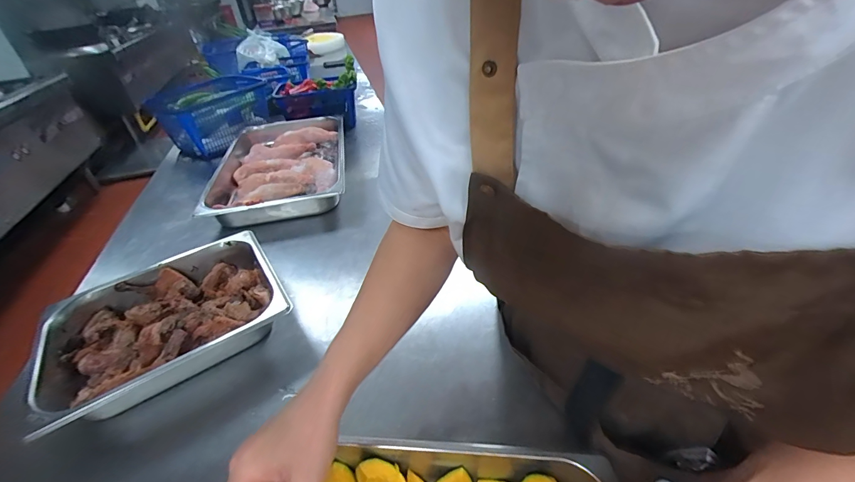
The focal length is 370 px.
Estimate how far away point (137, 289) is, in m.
0.546
